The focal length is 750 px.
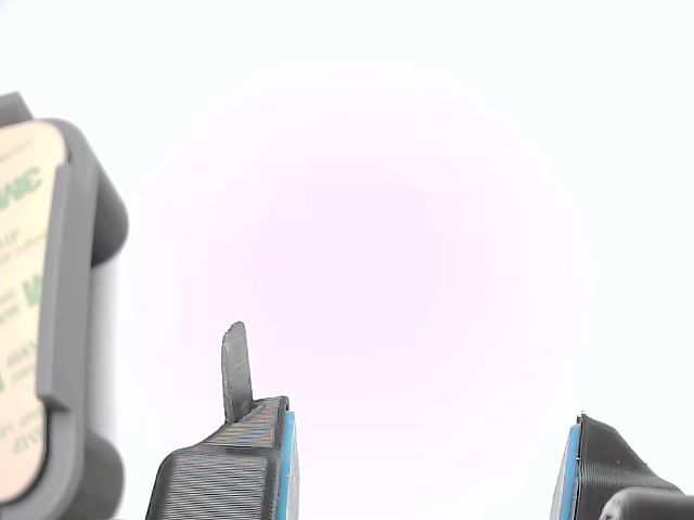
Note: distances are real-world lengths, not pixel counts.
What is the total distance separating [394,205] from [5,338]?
7.48 inches

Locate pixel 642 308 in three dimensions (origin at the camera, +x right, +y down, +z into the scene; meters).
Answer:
(0.131, 0.014, 0.323)

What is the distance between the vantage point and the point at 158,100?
1.279 feet

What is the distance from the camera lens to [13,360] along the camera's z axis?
0.810ft

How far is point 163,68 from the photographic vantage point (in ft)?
1.311

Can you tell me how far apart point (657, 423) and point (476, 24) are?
24.2cm

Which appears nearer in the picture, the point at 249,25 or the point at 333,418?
the point at 333,418

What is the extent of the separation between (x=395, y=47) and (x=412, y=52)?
0.010 meters

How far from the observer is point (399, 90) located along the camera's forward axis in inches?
15.05

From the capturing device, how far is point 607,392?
0.307 meters

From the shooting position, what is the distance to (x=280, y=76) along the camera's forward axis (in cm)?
39.1

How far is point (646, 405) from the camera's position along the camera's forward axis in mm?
303

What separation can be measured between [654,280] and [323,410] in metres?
0.165

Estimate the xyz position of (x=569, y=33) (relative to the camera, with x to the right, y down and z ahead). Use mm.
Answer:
(122, -142, 396)

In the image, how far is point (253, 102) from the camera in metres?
0.384

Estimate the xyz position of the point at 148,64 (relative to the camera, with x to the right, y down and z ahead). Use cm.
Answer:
(-12.3, -12.4, 40.2)

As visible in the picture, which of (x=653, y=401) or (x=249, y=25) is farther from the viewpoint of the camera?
(x=249, y=25)

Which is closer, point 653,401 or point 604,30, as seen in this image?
point 653,401

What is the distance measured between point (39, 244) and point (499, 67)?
0.255 m

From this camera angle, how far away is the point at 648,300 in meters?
0.324

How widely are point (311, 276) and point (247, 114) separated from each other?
0.334 feet
